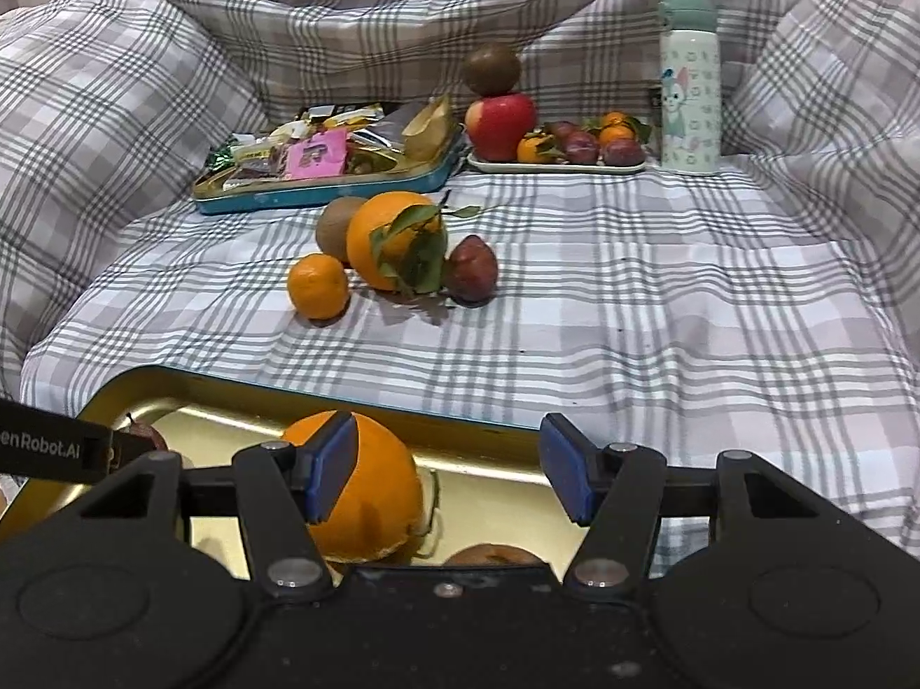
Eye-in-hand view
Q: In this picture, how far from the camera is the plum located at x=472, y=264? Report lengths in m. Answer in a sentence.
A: From where the picture was taken, the plum located at x=472, y=264 is about 0.335m away.
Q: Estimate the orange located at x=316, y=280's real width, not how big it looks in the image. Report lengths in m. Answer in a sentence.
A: The real width of the orange located at x=316, y=280 is roughly 0.042m.
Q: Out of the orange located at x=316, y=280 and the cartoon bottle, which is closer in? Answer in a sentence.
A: From the camera's viewpoint, the closer of the orange located at x=316, y=280 and the cartoon bottle is the orange.
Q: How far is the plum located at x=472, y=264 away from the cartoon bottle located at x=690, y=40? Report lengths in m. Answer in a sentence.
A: Between the plum located at x=472, y=264 and the cartoon bottle located at x=690, y=40, the distance is 0.335m.
